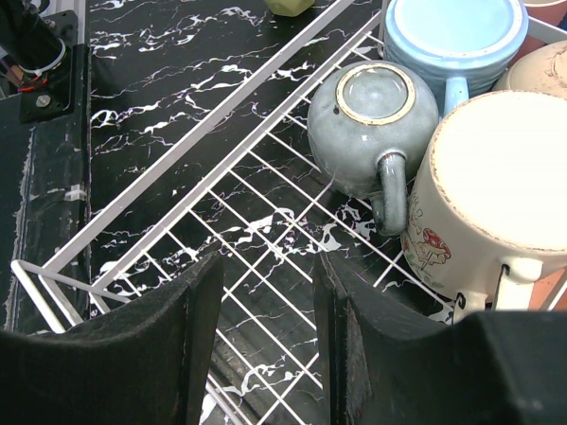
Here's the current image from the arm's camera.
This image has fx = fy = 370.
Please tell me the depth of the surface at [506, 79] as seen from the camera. 0.262m
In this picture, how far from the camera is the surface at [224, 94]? 0.449m
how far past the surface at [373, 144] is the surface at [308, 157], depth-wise 0.151m
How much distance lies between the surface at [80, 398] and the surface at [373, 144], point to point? 0.222m
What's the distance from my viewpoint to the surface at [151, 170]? 0.283m
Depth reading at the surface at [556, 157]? 0.187m
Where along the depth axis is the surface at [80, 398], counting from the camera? 0.053m
